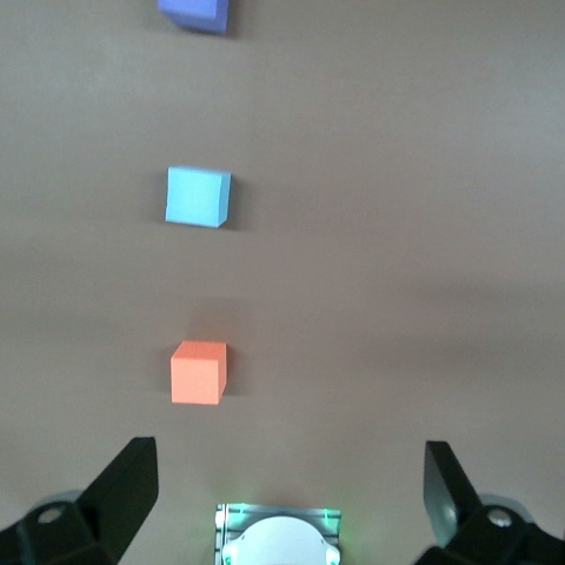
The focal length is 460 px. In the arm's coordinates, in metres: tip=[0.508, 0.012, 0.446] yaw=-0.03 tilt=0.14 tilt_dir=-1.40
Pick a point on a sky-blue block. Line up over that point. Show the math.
Sky-blue block: at (198, 191)
Where the gripper would land: (303, 244)
Error right in the image ≈ -0.118 m
Error up in the image ≈ 0.073 m
Image right, in the arm's axes = (cos(yaw), sin(yaw)) = (cos(-0.03), sin(-0.03)) = (1.000, -0.030)
Image up, in the arm's axes = (-sin(yaw), cos(yaw)) = (0.030, 1.000)
Move = error right · image right + error up · image up = -0.118 · (1.000, -0.030) + 0.073 · (0.030, 1.000) = (-0.116, 0.077) m
Goal = tip + move = (0.508, 0.012) + (-0.116, 0.077) = (0.392, 0.089) m
Length of the move = √((-0.116)² + 0.077²) = 0.139 m
Lined up before the move (within 0.02 m)? 0.139 ≥ 0.02, so no
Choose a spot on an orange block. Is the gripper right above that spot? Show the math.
Orange block: at (198, 361)
Where the gripper would land: (303, 244)
Error right in the image ≈ -0.138 m
Error up in the image ≈ -0.140 m
Image right, in the arm's axes = (cos(yaw), sin(yaw)) = (cos(-0.03), sin(-0.03)) = (1.000, -0.030)
Image up, in the arm's axes = (-sin(yaw), cos(yaw)) = (0.030, 1.000)
Move = error right · image right + error up · image up = -0.138 · (1.000, -0.030) + (-0.140) · (0.030, 1.000) = (-0.142, -0.136) m
Goal = tip + move = (0.508, 0.012) + (-0.142, -0.136) = (0.366, -0.124) m
Length of the move = √((-0.142)² + (-0.136)²) = 0.197 m
Lined up (within 0.02 m)? 0.197 ≥ 0.02, so no
